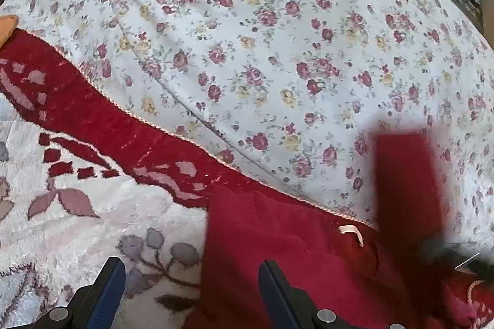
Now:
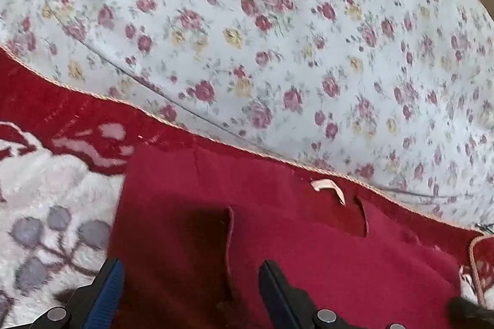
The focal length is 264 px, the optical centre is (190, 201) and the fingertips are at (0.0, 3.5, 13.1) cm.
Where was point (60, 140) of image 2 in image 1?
[141, 169]
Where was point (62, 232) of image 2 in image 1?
[158, 250]
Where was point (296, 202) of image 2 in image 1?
[325, 241]
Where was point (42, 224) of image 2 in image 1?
[142, 242]
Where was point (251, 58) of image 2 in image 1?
[301, 117]
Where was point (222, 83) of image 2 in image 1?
[275, 136]
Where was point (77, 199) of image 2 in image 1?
[166, 224]
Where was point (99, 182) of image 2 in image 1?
[181, 212]
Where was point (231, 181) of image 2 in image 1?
[279, 220]
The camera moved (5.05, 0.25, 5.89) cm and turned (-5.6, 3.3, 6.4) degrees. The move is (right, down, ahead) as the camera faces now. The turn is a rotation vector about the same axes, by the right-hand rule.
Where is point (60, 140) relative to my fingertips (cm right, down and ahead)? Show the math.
In image 1: (141, 169)
Lens distortion: too large to triangulate
Depth by eye ≈ 23.9 cm
Right of the camera ≈ -13.1 cm
Down from the camera ≈ -6.2 cm
Offset = (right, down, depth) - fingertips = (-13.1, -6.2, 23.9) - (0.0, 3.5, 13.1) = (-13.1, -9.7, 10.8) cm
If I closed now, would that point be between the fingertips? no
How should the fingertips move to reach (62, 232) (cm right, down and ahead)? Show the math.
In image 1: (158, 250)
Lens distortion: too large to triangulate
Depth by eye ≈ 16.4 cm
Right of the camera ≈ -8.7 cm
Down from the camera ≈ 2.1 cm
Offset = (right, down, depth) - fingertips = (-8.7, 2.1, 16.4) - (0.0, 3.5, 13.1) = (-8.7, -1.4, 3.3) cm
If I closed now, would that point be between the fingertips? no
